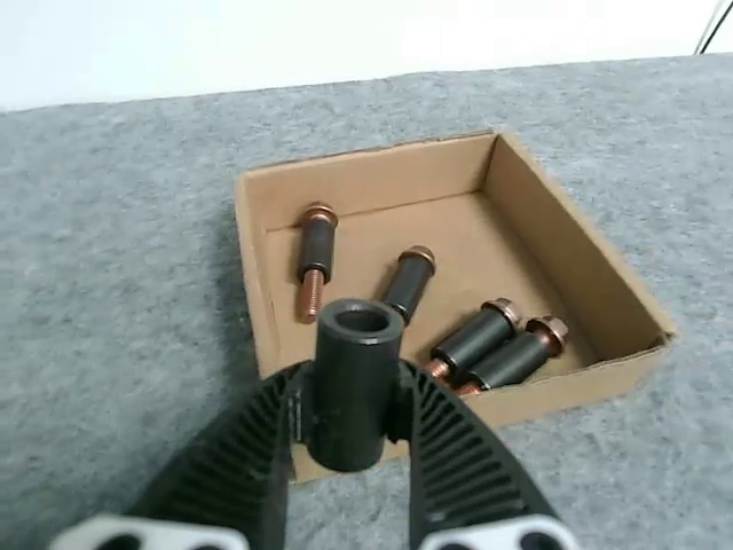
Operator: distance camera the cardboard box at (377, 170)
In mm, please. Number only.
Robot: 287
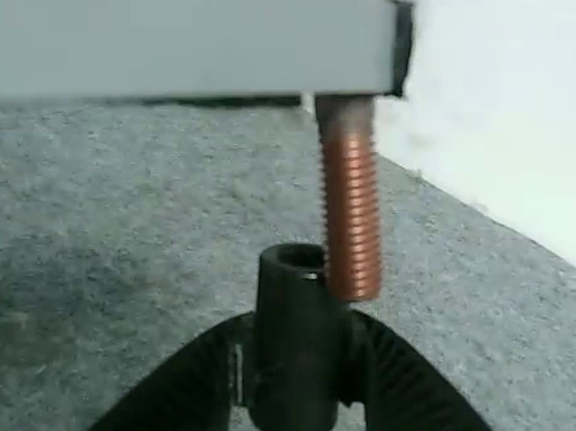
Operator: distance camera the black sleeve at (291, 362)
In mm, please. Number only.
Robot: 112
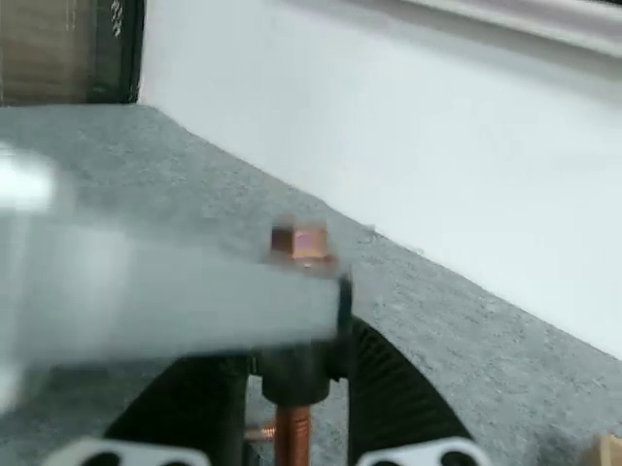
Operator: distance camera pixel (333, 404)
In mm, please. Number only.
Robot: 274
